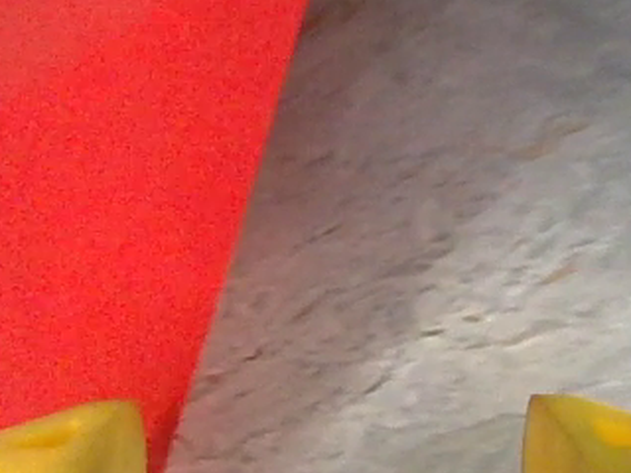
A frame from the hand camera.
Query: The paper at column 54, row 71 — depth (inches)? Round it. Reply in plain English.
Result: Estimated at 5 inches.
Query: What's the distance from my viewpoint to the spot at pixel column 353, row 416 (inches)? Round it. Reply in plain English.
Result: Its depth is about 5 inches.
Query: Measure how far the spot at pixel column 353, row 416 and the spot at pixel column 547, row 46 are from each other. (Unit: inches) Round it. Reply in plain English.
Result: The distance is about 3 inches.
